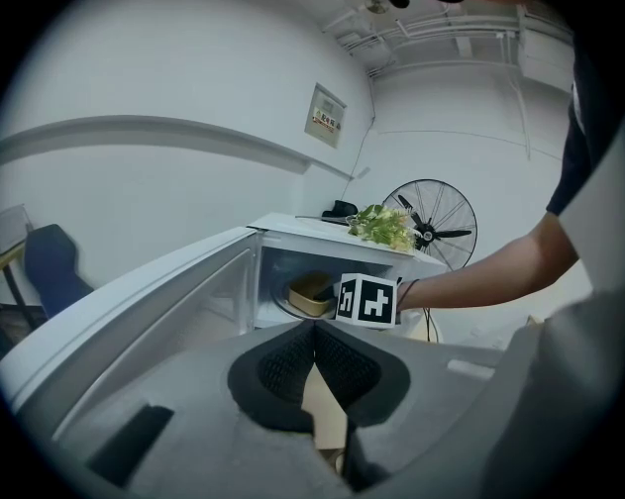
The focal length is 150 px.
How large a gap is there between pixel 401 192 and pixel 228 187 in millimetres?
1322

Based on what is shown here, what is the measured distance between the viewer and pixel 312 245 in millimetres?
265

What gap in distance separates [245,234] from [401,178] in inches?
70.31

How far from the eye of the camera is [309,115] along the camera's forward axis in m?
1.099

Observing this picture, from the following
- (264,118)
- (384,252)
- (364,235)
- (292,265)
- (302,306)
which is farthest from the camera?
(264,118)

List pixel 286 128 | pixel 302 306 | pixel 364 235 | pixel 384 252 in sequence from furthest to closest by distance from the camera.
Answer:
pixel 286 128
pixel 302 306
pixel 364 235
pixel 384 252

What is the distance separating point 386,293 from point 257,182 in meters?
1.322

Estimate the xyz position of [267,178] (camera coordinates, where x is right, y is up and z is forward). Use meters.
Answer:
(-0.398, 0.631, 1.233)

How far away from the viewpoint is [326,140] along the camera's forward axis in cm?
131.1

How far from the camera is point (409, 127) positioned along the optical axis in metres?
1.229

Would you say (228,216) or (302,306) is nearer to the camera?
(302,306)

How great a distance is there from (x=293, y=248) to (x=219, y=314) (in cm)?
15.6

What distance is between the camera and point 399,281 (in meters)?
0.323

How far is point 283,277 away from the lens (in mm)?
486

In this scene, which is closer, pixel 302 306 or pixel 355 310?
pixel 355 310

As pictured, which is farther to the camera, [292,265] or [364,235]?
[292,265]

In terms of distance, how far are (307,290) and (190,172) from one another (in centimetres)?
117.7

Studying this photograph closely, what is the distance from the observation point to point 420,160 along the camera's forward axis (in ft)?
4.055

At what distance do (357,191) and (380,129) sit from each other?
0.879 meters

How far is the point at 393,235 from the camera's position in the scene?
320 millimetres

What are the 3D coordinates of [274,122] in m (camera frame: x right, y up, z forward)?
(-0.297, 0.998, 0.946)

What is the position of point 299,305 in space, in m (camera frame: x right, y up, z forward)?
(-0.033, -0.141, 0.363)

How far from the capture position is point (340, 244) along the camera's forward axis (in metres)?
0.268
